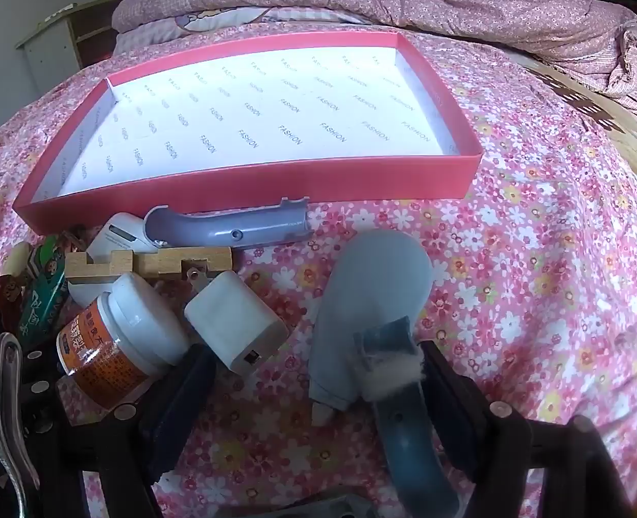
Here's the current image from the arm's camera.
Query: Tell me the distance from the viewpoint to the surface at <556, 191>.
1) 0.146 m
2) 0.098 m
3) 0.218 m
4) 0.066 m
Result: 1) 0.146 m
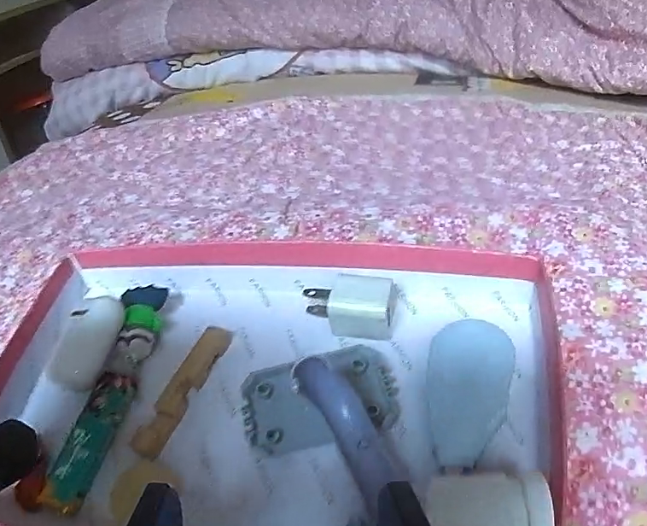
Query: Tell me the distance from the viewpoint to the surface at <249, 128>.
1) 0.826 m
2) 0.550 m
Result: 2) 0.550 m
